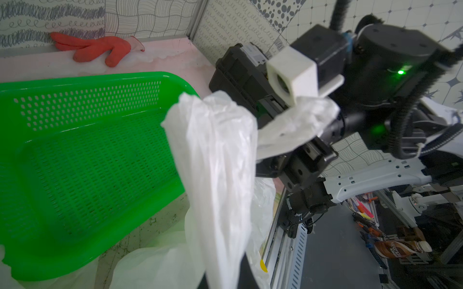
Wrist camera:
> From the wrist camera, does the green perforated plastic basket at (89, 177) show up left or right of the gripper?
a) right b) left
b
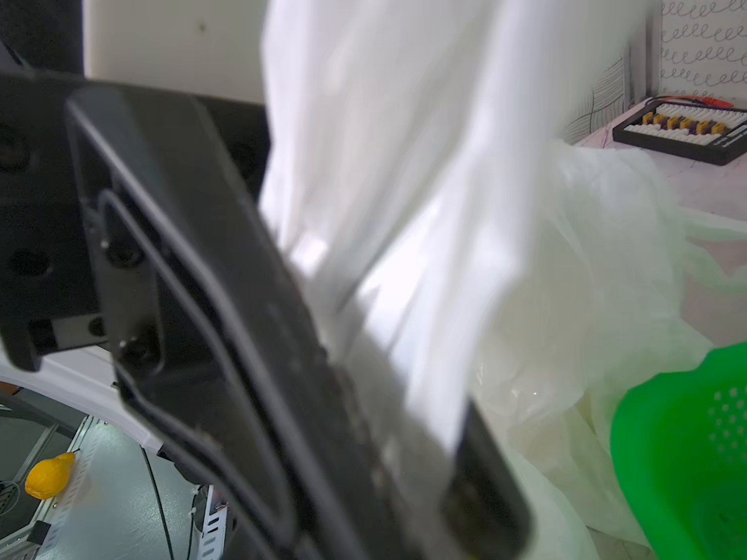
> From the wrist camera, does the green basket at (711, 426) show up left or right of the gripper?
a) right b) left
a
